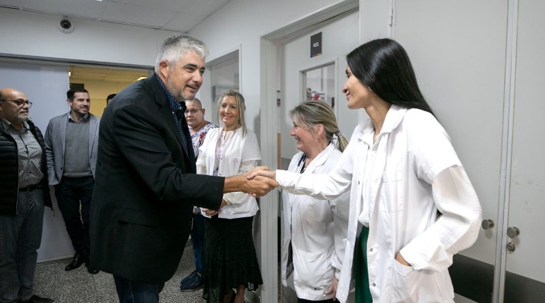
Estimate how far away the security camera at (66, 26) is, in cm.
354.9
